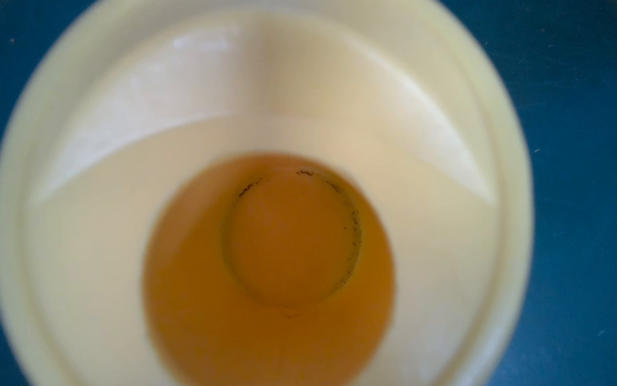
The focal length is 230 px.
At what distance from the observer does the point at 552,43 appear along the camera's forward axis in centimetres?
18.5

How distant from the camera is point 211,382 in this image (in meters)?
0.114

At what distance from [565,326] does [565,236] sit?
54 mm

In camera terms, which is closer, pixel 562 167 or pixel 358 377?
pixel 358 377

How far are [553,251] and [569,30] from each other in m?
0.161

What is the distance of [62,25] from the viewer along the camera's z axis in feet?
0.579

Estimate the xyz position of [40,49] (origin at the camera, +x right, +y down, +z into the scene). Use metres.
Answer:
(-0.199, -0.100, 0.172)

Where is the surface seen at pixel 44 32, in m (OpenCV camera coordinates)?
(-0.198, -0.113, 0.175)

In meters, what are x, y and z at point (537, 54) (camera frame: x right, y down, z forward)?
(0.174, -0.098, 0.183)

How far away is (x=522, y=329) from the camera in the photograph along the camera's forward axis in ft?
0.475

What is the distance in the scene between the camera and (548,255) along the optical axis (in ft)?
0.506

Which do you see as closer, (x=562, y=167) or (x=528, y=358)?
(x=528, y=358)

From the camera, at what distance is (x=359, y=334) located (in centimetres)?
18.6

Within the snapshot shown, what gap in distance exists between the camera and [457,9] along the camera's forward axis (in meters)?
0.188

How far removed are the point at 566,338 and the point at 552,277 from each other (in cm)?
3.5

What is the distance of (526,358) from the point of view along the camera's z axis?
14.2 centimetres

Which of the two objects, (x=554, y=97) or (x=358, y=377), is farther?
(x=554, y=97)

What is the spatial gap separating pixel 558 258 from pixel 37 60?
1.276ft

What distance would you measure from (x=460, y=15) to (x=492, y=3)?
0.094ft

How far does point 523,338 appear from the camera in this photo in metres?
0.144

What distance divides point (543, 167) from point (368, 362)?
18.3cm
